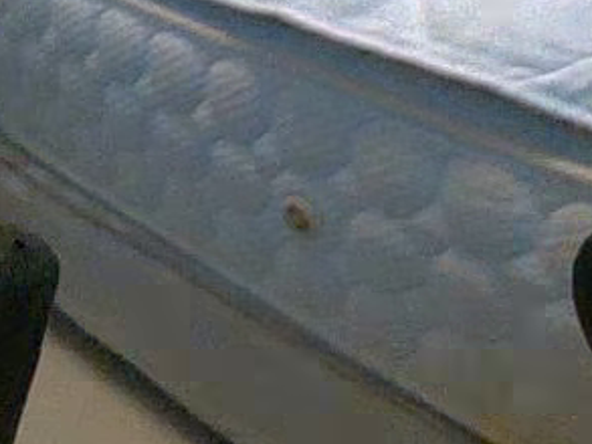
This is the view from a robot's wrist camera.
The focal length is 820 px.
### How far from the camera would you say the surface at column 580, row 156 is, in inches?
About 15.5 in

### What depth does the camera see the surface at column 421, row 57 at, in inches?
About 17.4 in

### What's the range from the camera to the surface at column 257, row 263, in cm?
About 63.1 cm

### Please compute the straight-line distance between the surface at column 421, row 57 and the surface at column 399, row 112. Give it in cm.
About 3.7 cm

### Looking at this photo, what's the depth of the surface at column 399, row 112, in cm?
About 46.6 cm

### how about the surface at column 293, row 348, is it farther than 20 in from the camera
Yes

